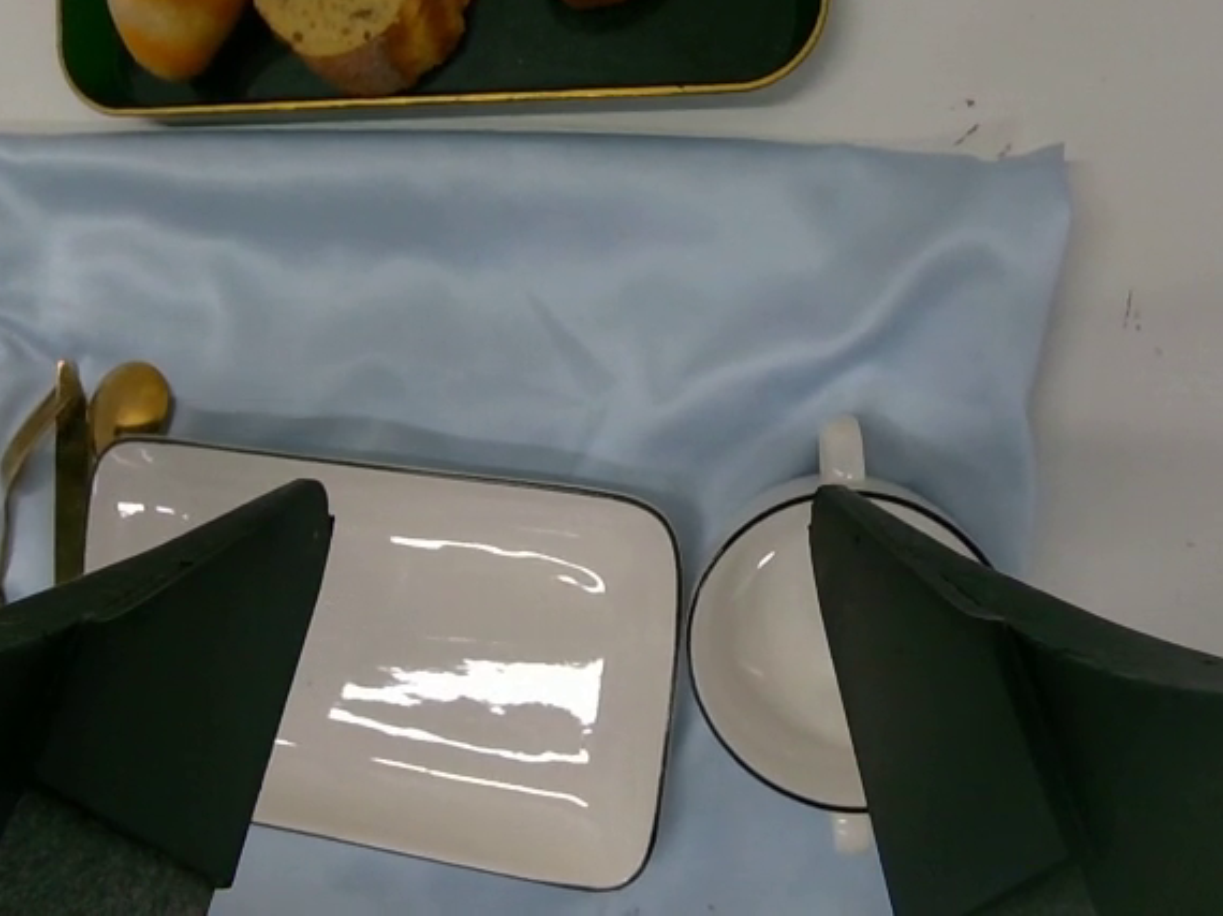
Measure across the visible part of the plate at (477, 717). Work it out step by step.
Physical size: about 15.2 cm
Edge pixels: (353, 843), (397, 470)
Size in pixels = sqrt((397 - 353)^2 + (843 - 470)^2) = 376 px
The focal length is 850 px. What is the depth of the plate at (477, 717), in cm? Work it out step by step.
Distance from the camera = focal length * physical size / size in pixels = 850 * 15.2 / 376 = 34.4 cm
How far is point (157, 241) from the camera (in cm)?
36.3
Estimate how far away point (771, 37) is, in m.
0.315
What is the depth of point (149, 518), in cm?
34.8
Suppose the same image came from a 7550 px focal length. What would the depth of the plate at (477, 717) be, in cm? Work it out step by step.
Distance from the camera = focal length * physical size / size in pixels = 7550 * 15.2 / 376 = 305.2 cm
